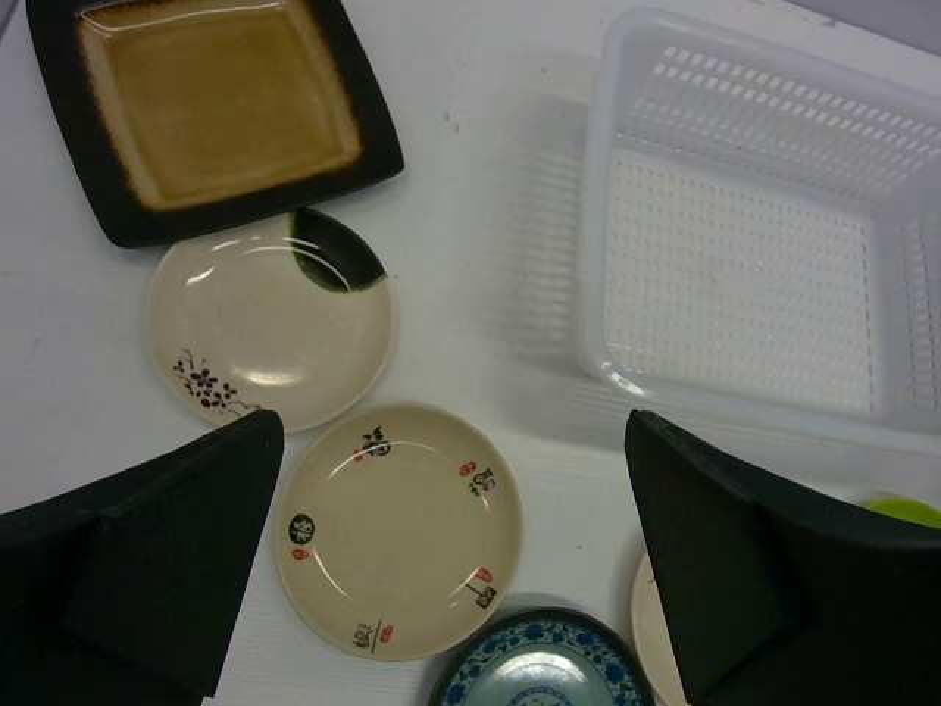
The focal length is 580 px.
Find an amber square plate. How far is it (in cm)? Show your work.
Position in the image: (221, 103)
Opposite edges: (62, 132), (361, 49)
Size in the image = √((361 - 62)² + (132 - 49)²) = 310 px
True size ≈ 20.0 cm
Depth = focal length × true size / size in the image = 580 × 20.0 / 310 = 37.4 cm
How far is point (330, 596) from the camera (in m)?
0.34
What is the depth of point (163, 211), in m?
0.35
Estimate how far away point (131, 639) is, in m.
0.09
